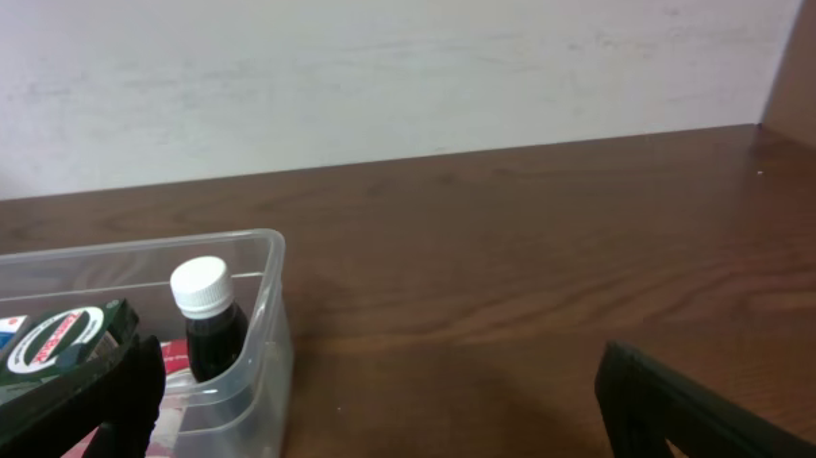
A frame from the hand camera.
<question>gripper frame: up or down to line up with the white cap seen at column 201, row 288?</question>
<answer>You'd move down.</answer>
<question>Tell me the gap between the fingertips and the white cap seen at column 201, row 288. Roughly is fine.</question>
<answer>It measures 6 in.</answer>
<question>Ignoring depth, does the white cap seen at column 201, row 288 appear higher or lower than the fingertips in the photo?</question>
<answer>The white cap seen at column 201, row 288 is higher in the photo.</answer>
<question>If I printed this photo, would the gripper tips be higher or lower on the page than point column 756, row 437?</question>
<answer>The gripper tips are higher in the photo.</answer>
